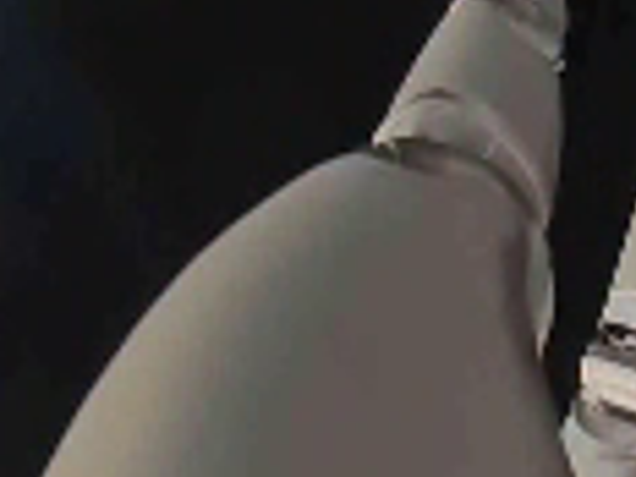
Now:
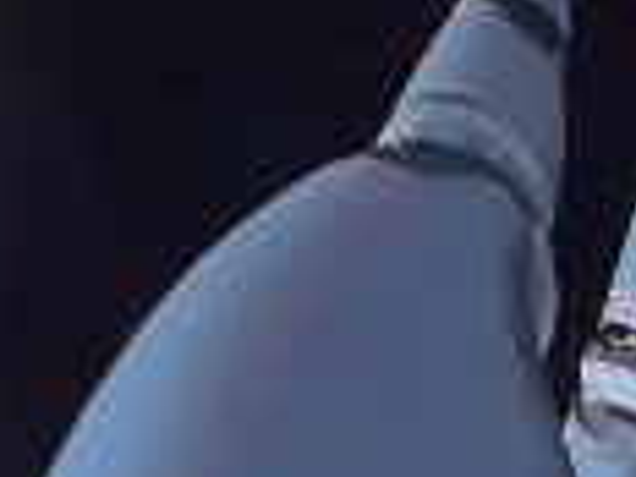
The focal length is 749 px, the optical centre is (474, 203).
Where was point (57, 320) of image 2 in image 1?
[76, 308]
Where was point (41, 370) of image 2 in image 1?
[59, 356]
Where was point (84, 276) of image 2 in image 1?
[105, 266]
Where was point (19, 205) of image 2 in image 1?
[40, 193]
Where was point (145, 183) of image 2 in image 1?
[167, 176]
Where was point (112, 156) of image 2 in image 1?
[134, 148]
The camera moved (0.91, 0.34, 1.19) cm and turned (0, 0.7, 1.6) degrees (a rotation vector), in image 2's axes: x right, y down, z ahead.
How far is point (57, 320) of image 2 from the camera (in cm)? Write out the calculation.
Match in image 1: (76, 308)
Lens distortion: too large to triangulate
Estimated depth ≈ 72.1 cm
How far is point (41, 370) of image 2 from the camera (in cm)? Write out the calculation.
Match in image 1: (59, 356)
Lens distortion: too large to triangulate
Estimated depth ≈ 71.6 cm
